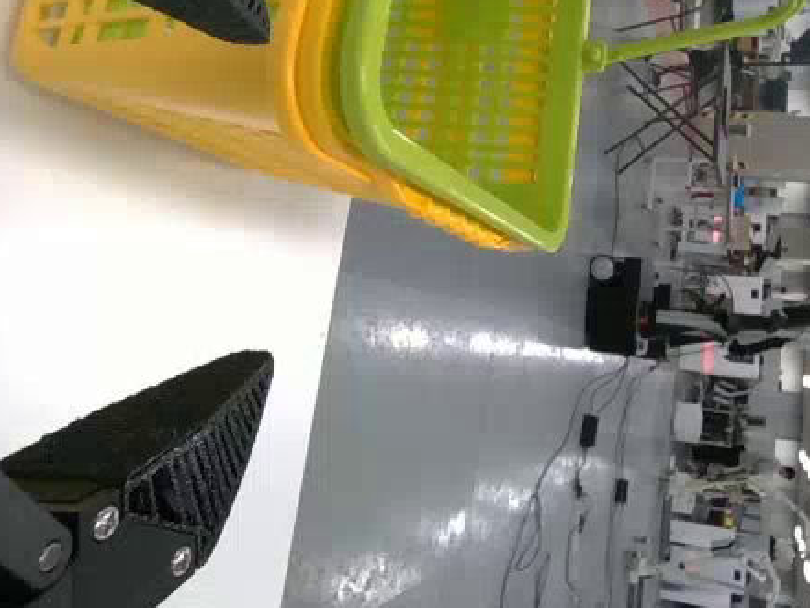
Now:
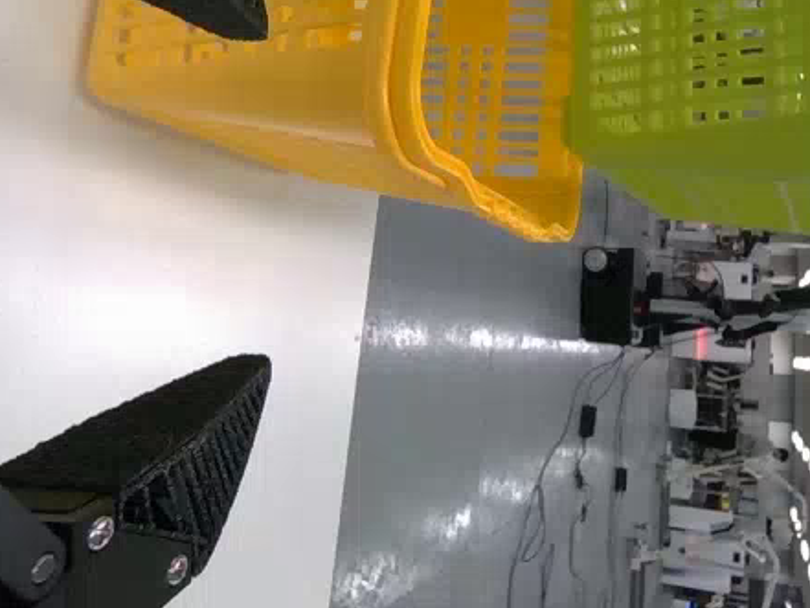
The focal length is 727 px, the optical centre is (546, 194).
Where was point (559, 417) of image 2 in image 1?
[559, 426]
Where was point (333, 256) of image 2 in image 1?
[301, 256]
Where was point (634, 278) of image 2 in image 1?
[641, 288]
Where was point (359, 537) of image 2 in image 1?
[347, 539]
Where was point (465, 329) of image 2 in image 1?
[466, 334]
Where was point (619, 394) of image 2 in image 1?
[623, 405]
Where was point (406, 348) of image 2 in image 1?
[404, 349]
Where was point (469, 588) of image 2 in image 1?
[460, 595]
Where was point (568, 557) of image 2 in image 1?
[564, 568]
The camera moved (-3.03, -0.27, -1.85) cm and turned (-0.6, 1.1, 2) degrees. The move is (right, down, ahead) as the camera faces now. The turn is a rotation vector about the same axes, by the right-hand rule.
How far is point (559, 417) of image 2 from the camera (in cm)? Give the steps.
In image 1: (559, 426)
Lens distortion: small
Corrected for the turn = (559, 426) rotated by (0.6, -1.1, -2) degrees = (553, 417)
Disparity in x = 553 - 559 = -6 px, too small to triangulate
Depth by eye: about 409.7 cm
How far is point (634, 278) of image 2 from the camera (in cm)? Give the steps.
In image 1: (641, 288)
Lens distortion: small
Corrected for the turn = (641, 288) rotated by (0.6, -1.1, -2) degrees = (630, 277)
Disparity in x = 630 - 634 = -4 px, too small to triangulate
Depth by eye: about 444.6 cm
